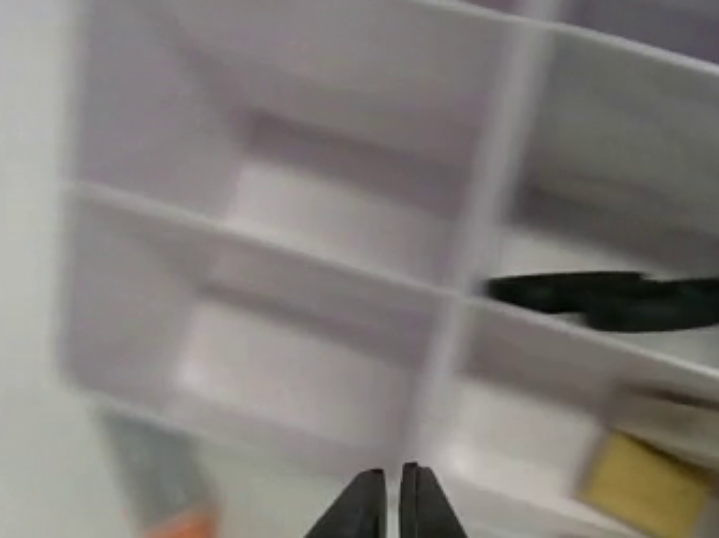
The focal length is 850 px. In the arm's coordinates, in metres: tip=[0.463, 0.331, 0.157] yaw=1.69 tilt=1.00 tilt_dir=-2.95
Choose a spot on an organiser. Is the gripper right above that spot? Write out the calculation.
Organiser: pixel (384, 85)
Where the gripper would land: (454, 484)
Offset right in the picture ≈ -0.009 m
Offset up in the picture ≈ 0.097 m
Picture right, in the arm's axes = (cos(yaw), sin(yaw)) = (cos(1.69), sin(1.69)) = (-0.119, 0.993)
Picture up, in the arm's axes = (-sin(yaw), cos(yaw)) = (-0.993, -0.119)
Move = offset right × picture right + offset up × picture up = -0.009 × (-0.119, 0.993) + 0.097 × (-0.993, -0.119) = (-0.095, -0.020) m
New position = tip + move = (0.463, 0.331) + (-0.095, -0.020) = (0.368, 0.311) m
Distance to move = √((-0.095)² + (-0.020)²) = 0.097 m
Lined up (within 0.02 m)? 0.097 ≥ 0.02, so no
